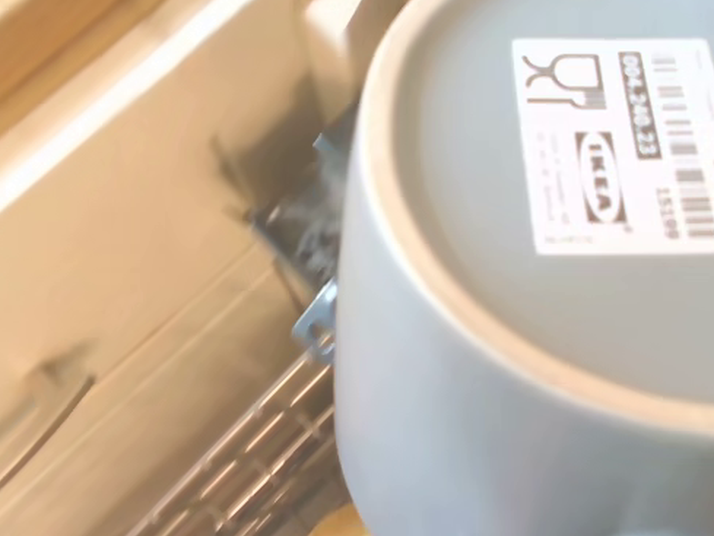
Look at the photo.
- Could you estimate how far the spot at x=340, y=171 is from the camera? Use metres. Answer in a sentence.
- From the viewpoint of this photo, the spot at x=340, y=171 is 0.341 m away.
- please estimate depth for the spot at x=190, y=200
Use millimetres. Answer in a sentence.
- The distance between the lens and the spot at x=190, y=200 is 388 mm.
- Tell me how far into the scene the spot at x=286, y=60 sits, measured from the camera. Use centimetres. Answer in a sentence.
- The z-distance from the camera to the spot at x=286, y=60 is 35.5 cm.
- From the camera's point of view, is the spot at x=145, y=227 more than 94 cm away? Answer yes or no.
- no
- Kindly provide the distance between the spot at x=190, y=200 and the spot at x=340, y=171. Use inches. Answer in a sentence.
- The vector from the spot at x=190, y=200 to the spot at x=340, y=171 has a length of 3.2 in.
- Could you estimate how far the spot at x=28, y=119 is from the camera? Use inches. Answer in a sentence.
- From the viewpoint of this photo, the spot at x=28, y=119 is 12.0 in away.
